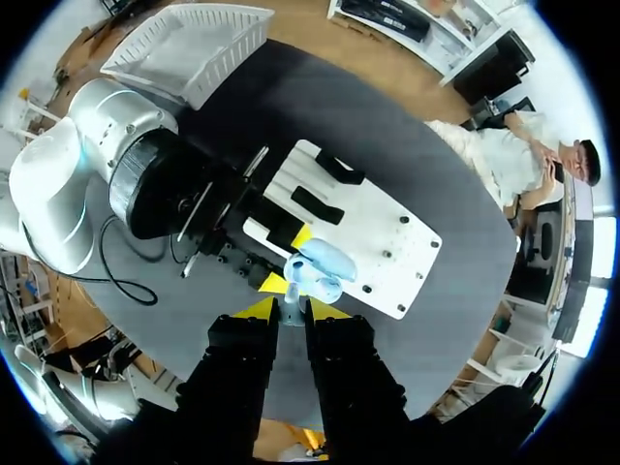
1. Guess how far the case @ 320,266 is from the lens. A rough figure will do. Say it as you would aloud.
fifteen centimetres
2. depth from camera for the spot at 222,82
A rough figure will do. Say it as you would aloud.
twenty-eight centimetres
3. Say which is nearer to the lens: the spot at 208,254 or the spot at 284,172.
the spot at 208,254
